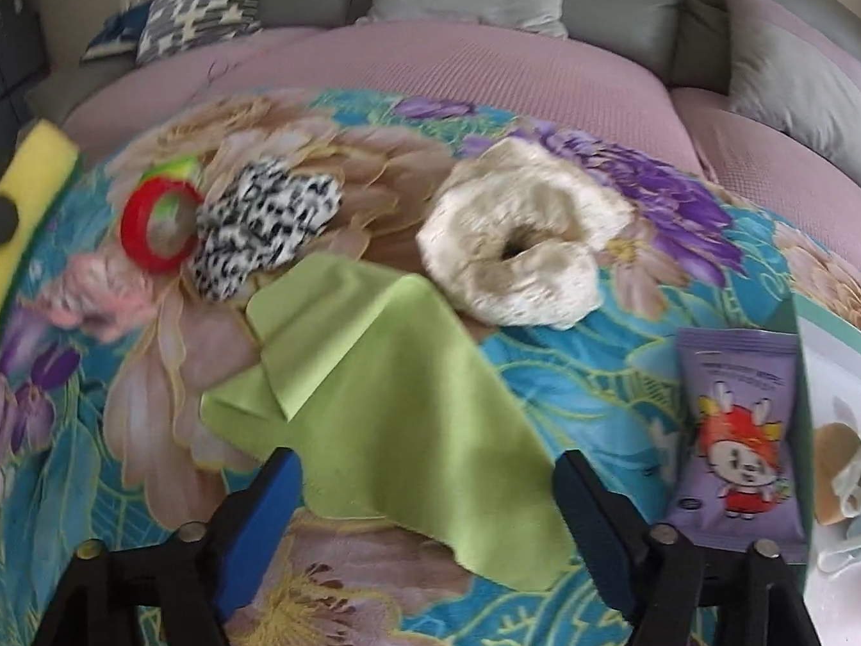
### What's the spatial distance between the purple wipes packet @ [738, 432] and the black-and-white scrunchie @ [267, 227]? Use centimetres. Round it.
21cm

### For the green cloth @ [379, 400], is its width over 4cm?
Yes

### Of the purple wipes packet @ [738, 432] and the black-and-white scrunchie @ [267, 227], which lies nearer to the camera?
The purple wipes packet

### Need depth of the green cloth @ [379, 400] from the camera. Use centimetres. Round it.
14cm

